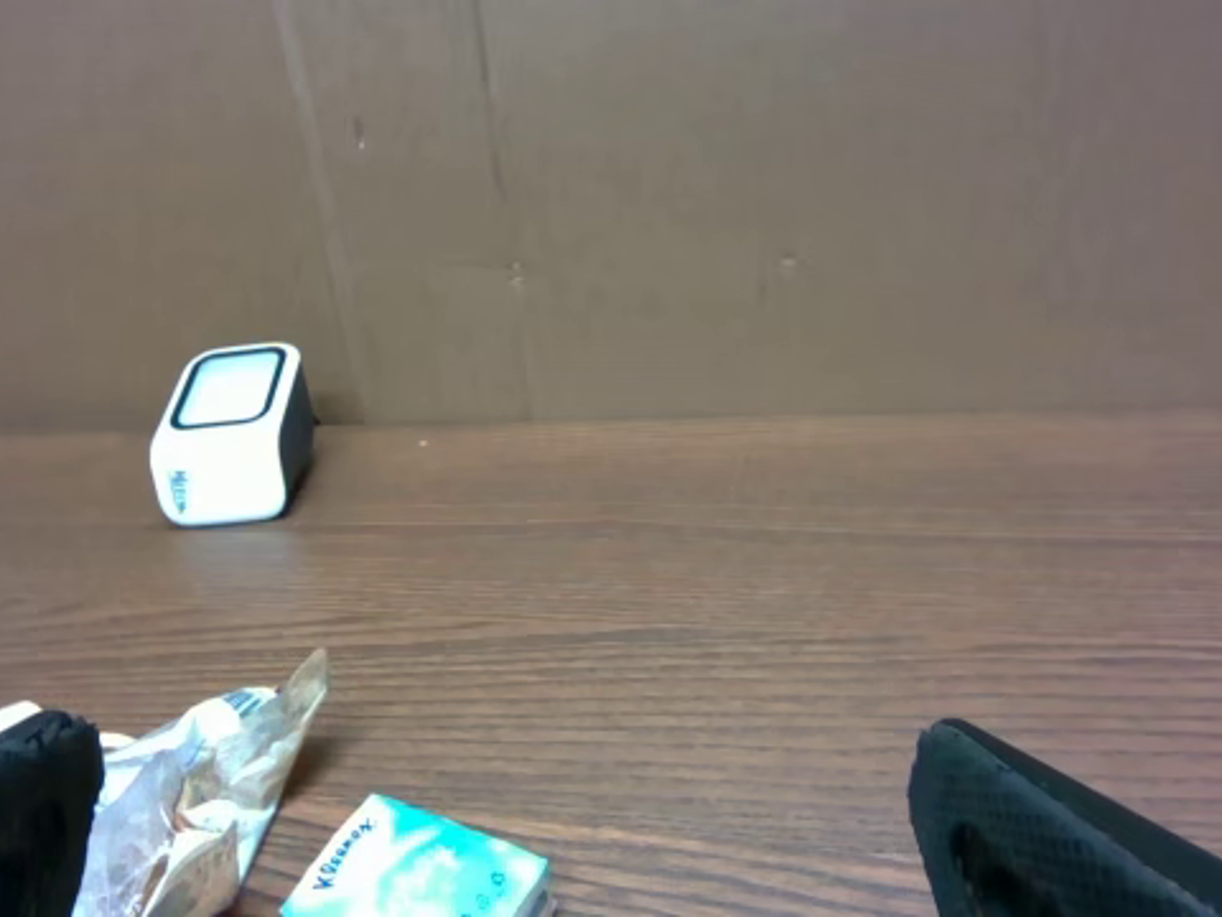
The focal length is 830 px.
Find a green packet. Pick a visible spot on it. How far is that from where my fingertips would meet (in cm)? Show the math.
Where the fingertips would meet: at (518, 758), depth ≈ 9.5 cm
Green packet: at (406, 864), depth ≈ 26.5 cm
Ahead = object depth - fingertip depth = 26.5 - 9.5 = 17.0 cm
Right of the fingertips ≈ -3.6 cm
Down from the fingertips ≈ 9.7 cm
Straight-line distance = √(ahead² + right² + down²) = √(17.0² + (-3.6)² + 9.7²) = 19.9 cm
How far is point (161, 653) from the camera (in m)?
0.436
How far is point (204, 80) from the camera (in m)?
0.603
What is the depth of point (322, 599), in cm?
46.4
